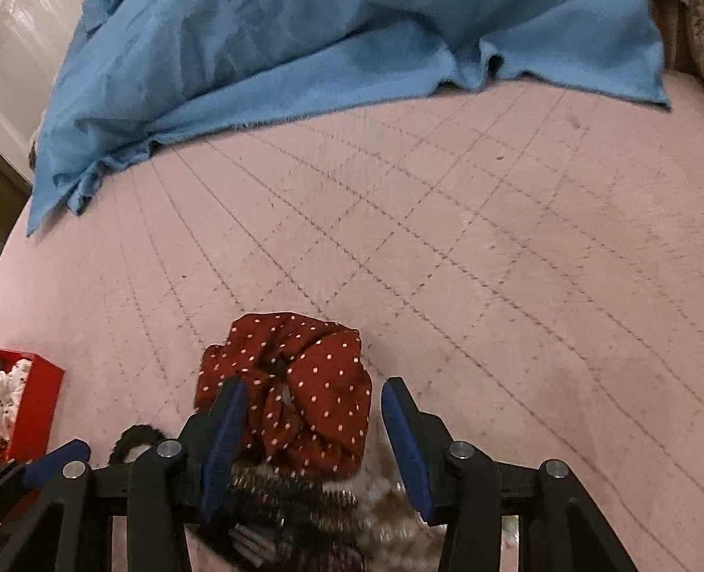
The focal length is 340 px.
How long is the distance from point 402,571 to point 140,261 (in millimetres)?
285

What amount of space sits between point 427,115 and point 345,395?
223 millimetres

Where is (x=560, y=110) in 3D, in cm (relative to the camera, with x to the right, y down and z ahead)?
(17.8, -14.5, 21.2)

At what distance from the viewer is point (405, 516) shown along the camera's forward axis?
0.111m

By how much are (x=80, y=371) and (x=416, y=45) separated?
0.435 meters

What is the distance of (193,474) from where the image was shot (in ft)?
0.203

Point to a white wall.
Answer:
(2, 29)

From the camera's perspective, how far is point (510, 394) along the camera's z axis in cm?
12.9

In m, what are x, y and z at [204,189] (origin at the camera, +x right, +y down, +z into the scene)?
(-0.129, -0.088, 0.270)

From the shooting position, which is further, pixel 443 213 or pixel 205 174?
pixel 205 174

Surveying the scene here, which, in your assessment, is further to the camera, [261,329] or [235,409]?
[261,329]

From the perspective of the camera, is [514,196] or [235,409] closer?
[235,409]

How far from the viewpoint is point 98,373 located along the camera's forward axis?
193 mm

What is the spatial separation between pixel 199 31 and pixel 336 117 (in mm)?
195

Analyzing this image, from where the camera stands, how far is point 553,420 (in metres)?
0.117

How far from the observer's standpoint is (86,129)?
1.109 feet

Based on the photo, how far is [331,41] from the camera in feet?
0.916

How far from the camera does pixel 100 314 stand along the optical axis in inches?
8.91
